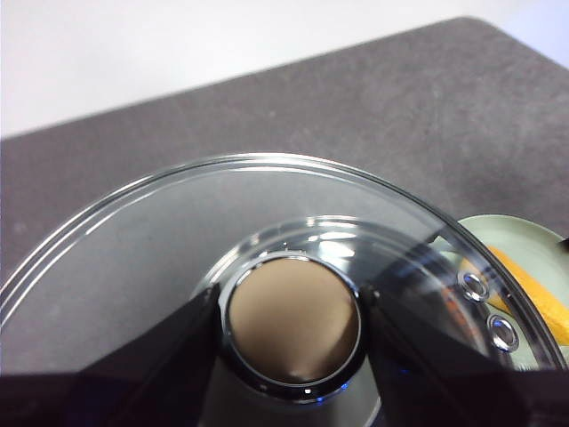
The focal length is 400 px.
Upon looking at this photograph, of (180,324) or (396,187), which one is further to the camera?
(396,187)

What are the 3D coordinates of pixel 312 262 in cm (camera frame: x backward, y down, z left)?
(-11.8, 1.4, -0.6)

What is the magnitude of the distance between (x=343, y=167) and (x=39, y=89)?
0.599 m

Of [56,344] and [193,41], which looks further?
[193,41]

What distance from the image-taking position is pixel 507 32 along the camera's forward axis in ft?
2.884

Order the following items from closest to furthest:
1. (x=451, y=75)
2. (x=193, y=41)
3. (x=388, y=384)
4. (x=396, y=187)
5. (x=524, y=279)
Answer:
(x=388, y=384) → (x=396, y=187) → (x=524, y=279) → (x=193, y=41) → (x=451, y=75)

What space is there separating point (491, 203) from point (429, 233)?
0.438 meters

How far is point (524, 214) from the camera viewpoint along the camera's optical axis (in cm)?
54.9

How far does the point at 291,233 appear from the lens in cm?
18.4

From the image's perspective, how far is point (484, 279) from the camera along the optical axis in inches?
6.62

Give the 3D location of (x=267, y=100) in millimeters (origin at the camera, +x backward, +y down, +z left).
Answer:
(-708, -198, 42)

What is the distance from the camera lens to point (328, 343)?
0.347 ft

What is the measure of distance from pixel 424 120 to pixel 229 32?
36.2cm

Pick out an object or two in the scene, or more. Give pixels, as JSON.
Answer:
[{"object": "glass lid", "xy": [152, 239]}]

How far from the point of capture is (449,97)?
719 millimetres

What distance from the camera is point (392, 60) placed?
31.33 inches

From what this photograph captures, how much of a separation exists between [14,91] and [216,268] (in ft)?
1.975

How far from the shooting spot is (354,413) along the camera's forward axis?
0.408 feet
